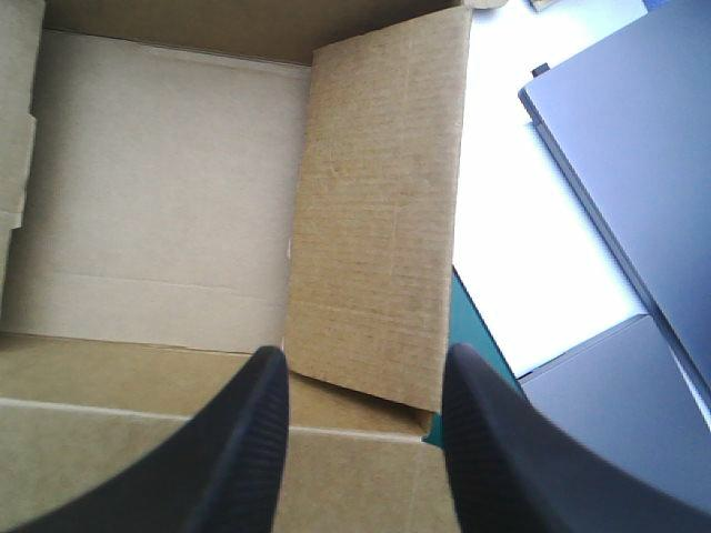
(1) What's the depth to pixel (177, 293)?
Solution: 32.3 cm
(2) What's the depth to pixel (436, 399)?
Solution: 20.6 cm
(3) What's the depth to pixel (508, 448)?
Solution: 7.9 cm
(4) What's the depth to pixel (228, 318)?
Solution: 32.4 cm
(5) What's the depth to pixel (636, 508)?
Solution: 6.3 cm
(6) What's the depth to pixel (644, 260)?
Solution: 36.4 cm
(7) Distance, pixel (228, 318) to pixel (177, 293)?
Solution: 3.3 cm
(8) How far are pixel (504, 29) and pixel (636, 508) from each other?
Solution: 36.3 cm
